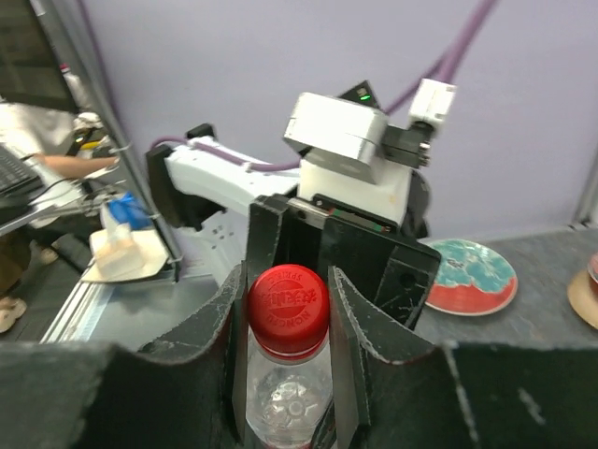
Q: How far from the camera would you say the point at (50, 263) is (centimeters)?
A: It's roughly 235.1 centimeters from the lens.
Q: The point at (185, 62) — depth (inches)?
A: Roughly 26.7 inches.
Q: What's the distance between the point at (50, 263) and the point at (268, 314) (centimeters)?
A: I'd say 277.0 centimeters.
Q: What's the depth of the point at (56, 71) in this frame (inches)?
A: 20.8 inches from the camera.
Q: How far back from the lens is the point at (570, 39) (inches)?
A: I'd say 26.0 inches.
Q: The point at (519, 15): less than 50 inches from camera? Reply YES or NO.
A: YES
